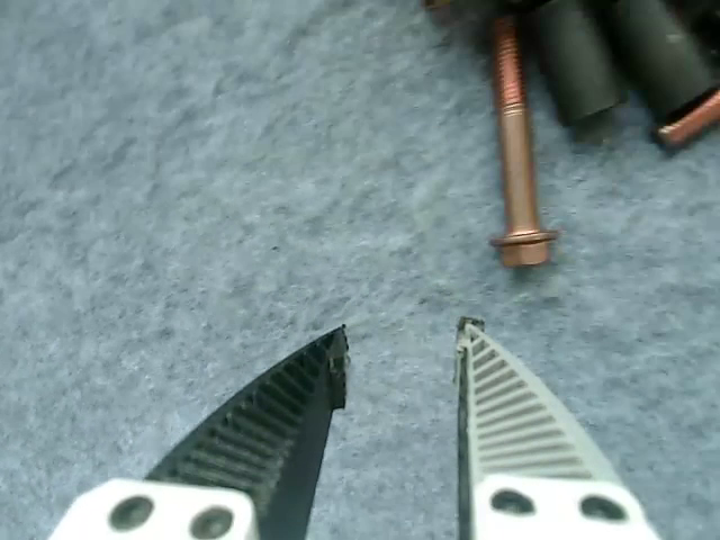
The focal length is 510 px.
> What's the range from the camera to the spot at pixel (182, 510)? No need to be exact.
72 millimeters.
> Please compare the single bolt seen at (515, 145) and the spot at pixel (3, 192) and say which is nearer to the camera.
The single bolt seen at (515, 145).
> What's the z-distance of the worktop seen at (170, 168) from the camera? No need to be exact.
179 millimeters.
